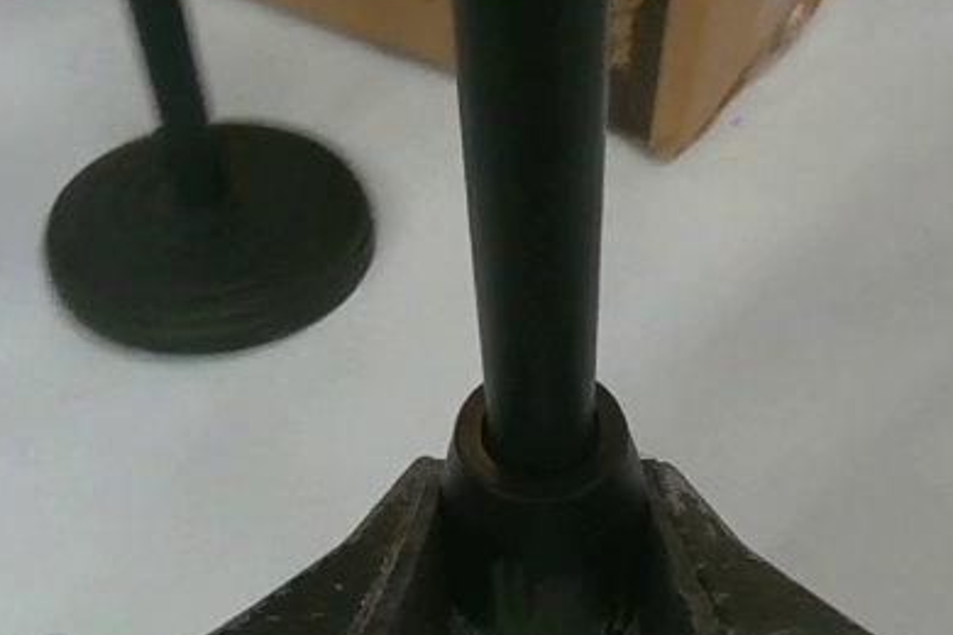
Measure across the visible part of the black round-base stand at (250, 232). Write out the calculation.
Actual span ≈ 10.3 cm
Edge pixels: (50, 267), (370, 212)
Apparent span = √((370 − 50)² + (267 − 212)²) = 325 px
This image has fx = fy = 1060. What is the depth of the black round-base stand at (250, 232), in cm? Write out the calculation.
Depth = focal length × actual span / apparent span = 1060 × 10.3 / 325 = 33.6 cm
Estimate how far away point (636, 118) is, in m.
0.392
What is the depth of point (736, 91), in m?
0.430
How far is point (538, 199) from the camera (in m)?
0.079
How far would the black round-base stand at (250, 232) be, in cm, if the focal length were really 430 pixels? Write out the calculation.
Depth = focal length × actual span / apparent span = 430 × 10.3 / 325 = 13.6 cm
